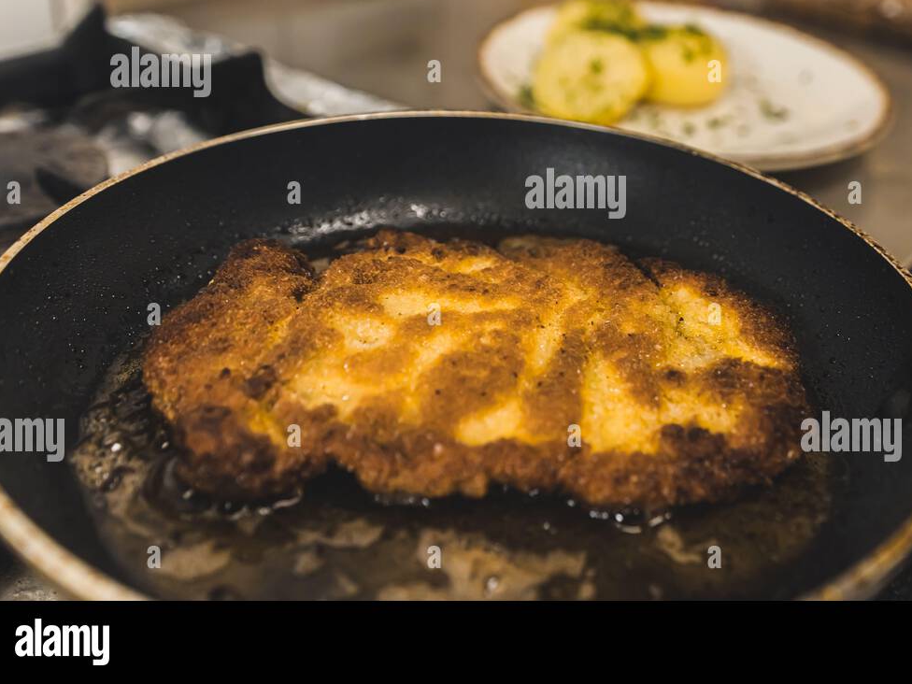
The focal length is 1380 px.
Give the true size of the white ceramic plate along its longest axis. (in mm) Roughly is fine. Number only.
Answer: 260
Would a 140 mm slot accommodate the boiled potato located at <589, 78> widthwise? Yes or no?
Answer: Yes.
Checking: how far is the boiled potato located at <589, 78> from the white ceramic plate located at <759, 96>? (in mm) Roughly is fine. Number only.
Answer: 124
Please tell me the depth of the white ceramic plate as seen from the camera. (in mm) Roughly is fine. Number only.
Answer: 881
Let me know the depth of the boiled potato located at <589, 78>. (in mm) Roughly is fine. Number only.
Answer: 823
